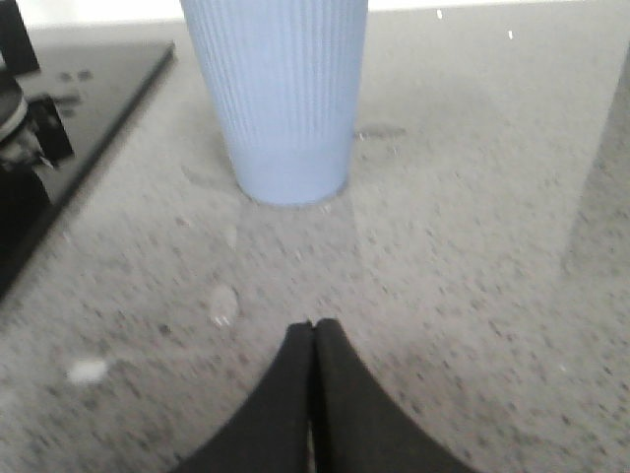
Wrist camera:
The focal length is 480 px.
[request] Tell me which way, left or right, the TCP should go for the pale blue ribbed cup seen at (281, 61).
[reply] left
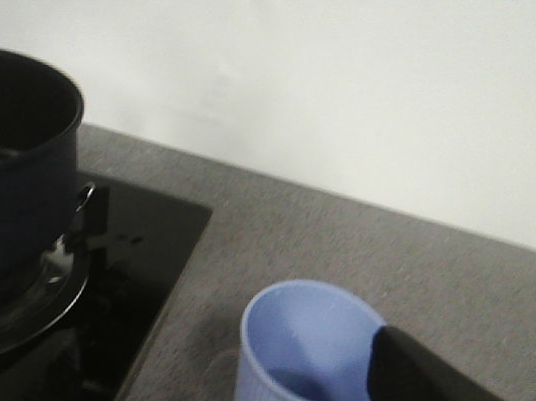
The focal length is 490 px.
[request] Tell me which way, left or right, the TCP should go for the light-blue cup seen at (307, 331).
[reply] right
